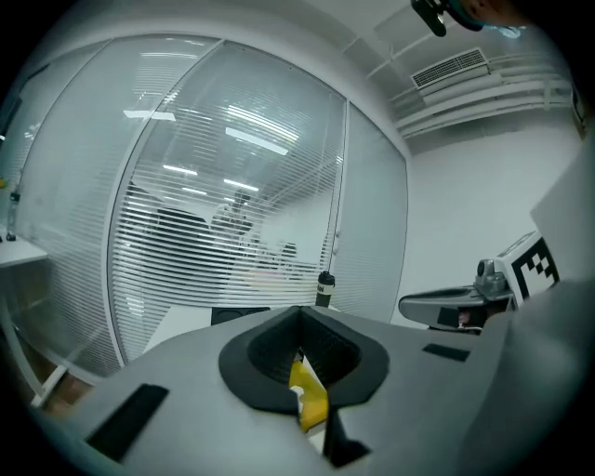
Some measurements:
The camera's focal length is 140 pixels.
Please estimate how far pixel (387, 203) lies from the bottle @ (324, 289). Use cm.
97.6
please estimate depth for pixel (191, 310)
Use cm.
44.0
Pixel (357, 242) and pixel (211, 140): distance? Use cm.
98.6
